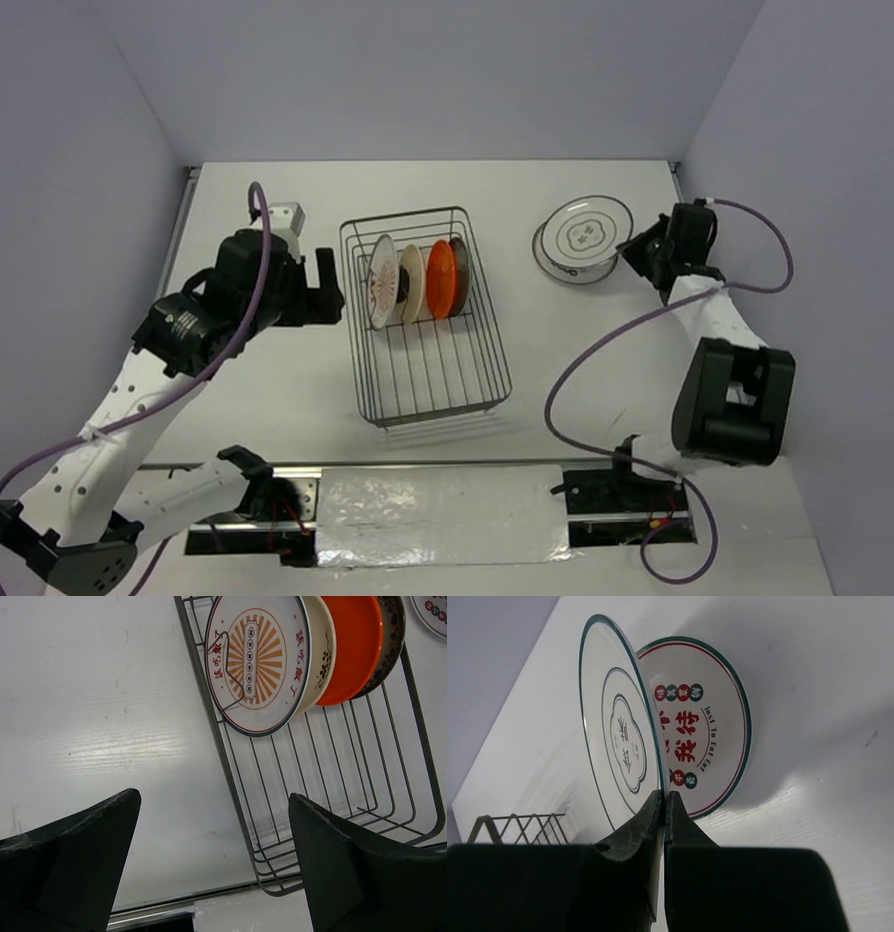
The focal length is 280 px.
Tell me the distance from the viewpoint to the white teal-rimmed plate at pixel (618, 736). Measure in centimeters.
21.6 centimetres
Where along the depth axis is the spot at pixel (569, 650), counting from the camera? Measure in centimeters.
37.6 centimetres
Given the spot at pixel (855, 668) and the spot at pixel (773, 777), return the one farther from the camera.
the spot at pixel (773, 777)
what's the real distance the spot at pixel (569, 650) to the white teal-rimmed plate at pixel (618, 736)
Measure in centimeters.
23.2 centimetres
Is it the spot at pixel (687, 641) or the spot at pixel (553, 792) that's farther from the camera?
the spot at pixel (553, 792)
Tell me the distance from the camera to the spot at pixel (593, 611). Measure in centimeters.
33.7 centimetres
